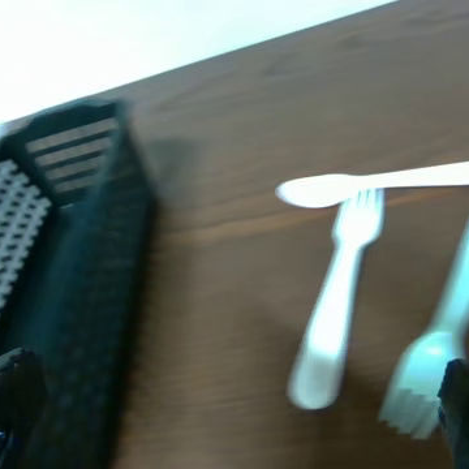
Question: What's the distance to the black basket at (22, 279) from the camera position? Roughly is fine.
Answer: Approximately 34 centimeters.

Question: Robot, is the spoon at (317, 190) under 10 centimeters from your finger tips? (Y/N)
Answer: N.

Question: Would the gripper have to move left or right to meet the black basket at (22, 279)?
Answer: Left.

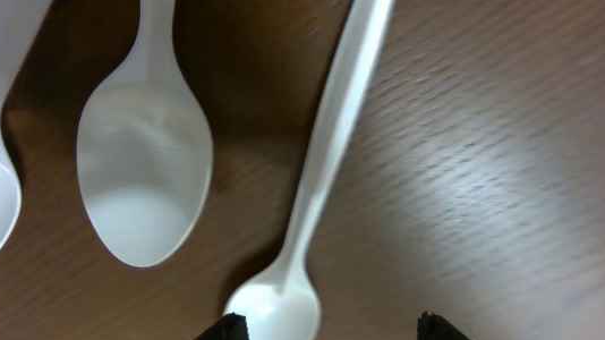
Question: What's the distance to the spoon at (143, 135) from the camera position? Roughly is fine.
Answer: Approximately 11 centimeters.

Question: Would the gripper have to move left or right to meet the spoon at (143, 135)?
Answer: Left.

